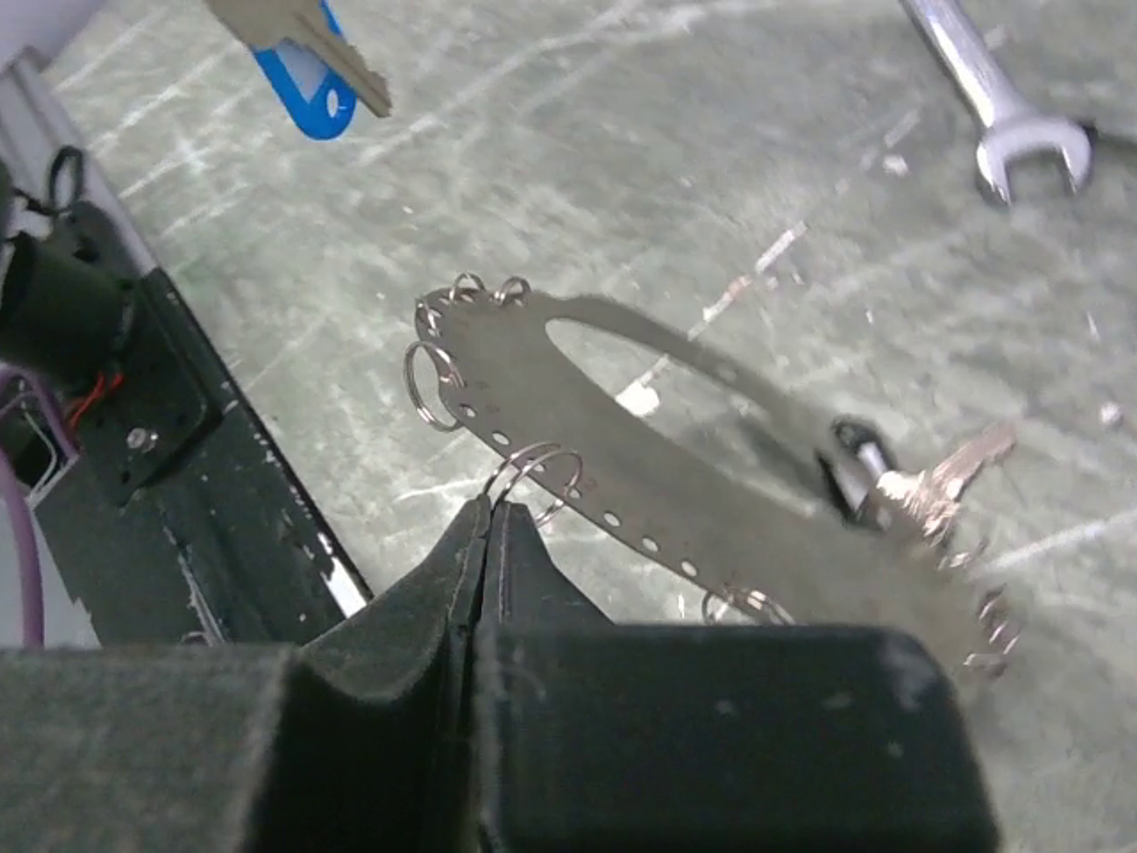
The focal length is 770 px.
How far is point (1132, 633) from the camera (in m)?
0.21
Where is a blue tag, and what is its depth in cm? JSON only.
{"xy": [306, 98], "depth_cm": 16.1}
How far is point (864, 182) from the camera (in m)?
0.28
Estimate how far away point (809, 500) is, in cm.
25.4
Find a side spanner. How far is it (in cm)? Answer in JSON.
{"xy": [1024, 132], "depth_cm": 25.8}
